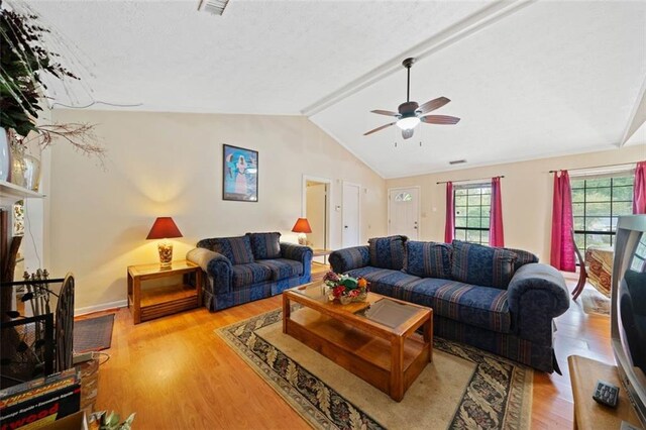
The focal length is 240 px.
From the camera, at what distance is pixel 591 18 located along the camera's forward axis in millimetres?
2113

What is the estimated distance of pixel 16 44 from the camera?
794 mm

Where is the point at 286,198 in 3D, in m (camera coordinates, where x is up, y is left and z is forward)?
(0.32, 0.71, 4.55)

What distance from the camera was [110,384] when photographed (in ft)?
5.30

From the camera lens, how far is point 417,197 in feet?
20.1

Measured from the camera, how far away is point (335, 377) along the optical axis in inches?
65.6

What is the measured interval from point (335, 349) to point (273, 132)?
370cm

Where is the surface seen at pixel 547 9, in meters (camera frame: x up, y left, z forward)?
(1.81, -1.98, 2.09)

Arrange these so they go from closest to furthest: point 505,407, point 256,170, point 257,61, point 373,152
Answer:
point 505,407, point 257,61, point 256,170, point 373,152

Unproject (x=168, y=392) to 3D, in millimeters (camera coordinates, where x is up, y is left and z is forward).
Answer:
(-1161, 1016, 1554)

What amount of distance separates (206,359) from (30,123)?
1.81 m

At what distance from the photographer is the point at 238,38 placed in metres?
1.95

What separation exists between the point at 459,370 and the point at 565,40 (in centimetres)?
322

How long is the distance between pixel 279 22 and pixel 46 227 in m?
3.06

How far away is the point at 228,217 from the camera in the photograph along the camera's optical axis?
378 cm

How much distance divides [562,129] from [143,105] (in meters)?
5.98

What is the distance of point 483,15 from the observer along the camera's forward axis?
7.09ft

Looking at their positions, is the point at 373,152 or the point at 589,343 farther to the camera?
the point at 373,152

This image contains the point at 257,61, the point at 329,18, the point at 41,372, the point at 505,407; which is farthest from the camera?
the point at 257,61

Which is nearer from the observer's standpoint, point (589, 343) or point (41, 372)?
point (41, 372)

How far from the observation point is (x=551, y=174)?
4422mm

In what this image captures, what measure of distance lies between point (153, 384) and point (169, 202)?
228 cm

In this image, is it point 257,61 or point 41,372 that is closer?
point 41,372
